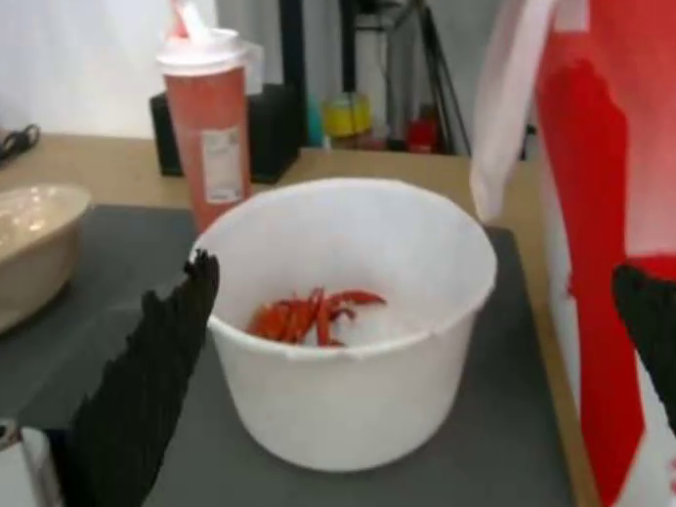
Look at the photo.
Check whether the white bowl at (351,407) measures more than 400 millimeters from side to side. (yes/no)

No

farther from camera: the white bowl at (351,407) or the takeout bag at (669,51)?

My answer is the white bowl.

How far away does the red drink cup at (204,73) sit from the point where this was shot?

435 millimeters, roughly.

